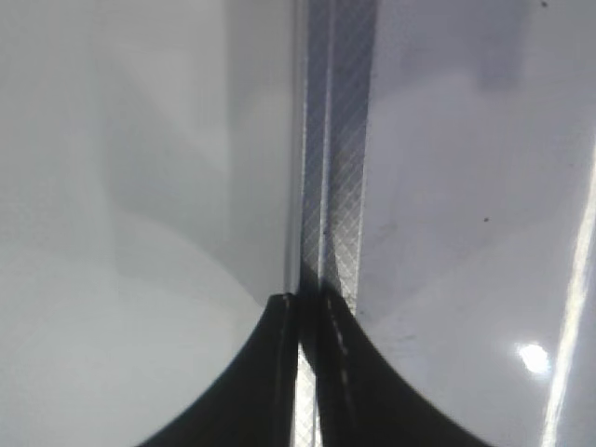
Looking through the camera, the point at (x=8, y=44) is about 0.10 m away.
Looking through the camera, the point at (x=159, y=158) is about 0.11 m away.
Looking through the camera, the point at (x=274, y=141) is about 0.11 m away.
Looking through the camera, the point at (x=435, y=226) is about 0.12 m away.
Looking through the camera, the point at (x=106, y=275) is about 0.11 m away.
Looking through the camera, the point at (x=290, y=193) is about 0.11 m away.
